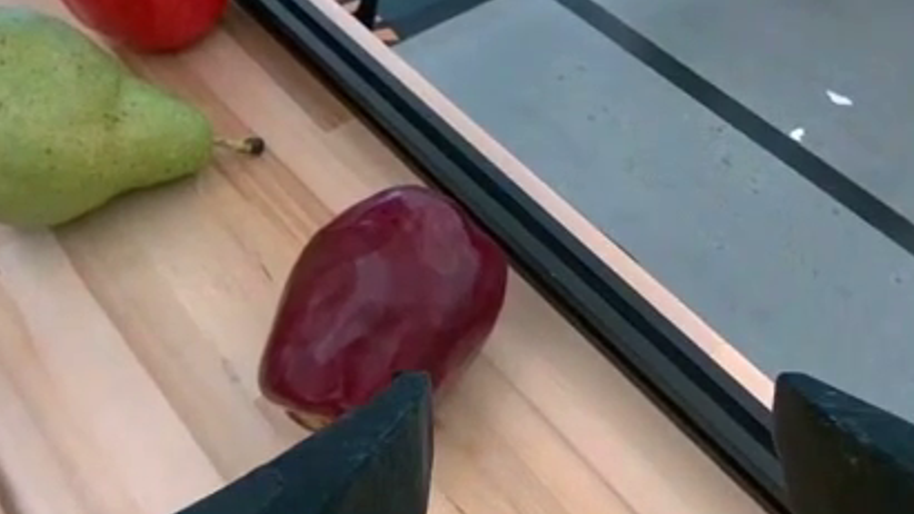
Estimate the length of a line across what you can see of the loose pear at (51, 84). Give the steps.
Real size ≈ 7.4 cm
Endpoints: (23, 10), (98, 207)
Apparent size = sqrt((98 - 23)^2 + (207 - 10)^2) = 211 px
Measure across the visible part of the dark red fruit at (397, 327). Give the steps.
Real size ≈ 6.1 cm
Endpoints: (299, 258), (457, 370)
Apparent size = sqrt((457 - 299)^2 + (370 - 258)^2) = 194 px
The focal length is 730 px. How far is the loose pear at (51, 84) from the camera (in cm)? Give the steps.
Depth = focal length * real size / apparent size = 730 * 7.4 / 211 = 25.6 cm
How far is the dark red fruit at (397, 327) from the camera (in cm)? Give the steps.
Depth = focal length * real size / apparent size = 730 * 6.1 / 194 = 23.0 cm
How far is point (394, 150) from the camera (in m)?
0.33
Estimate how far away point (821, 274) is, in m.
1.34
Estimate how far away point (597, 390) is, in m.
0.27
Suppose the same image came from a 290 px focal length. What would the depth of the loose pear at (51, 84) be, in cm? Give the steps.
Depth = focal length * real size / apparent size = 290 * 7.4 / 211 = 10.2 cm
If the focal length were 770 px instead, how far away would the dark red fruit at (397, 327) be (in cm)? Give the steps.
Depth = focal length * real size / apparent size = 770 * 6.1 / 194 = 24.2 cm
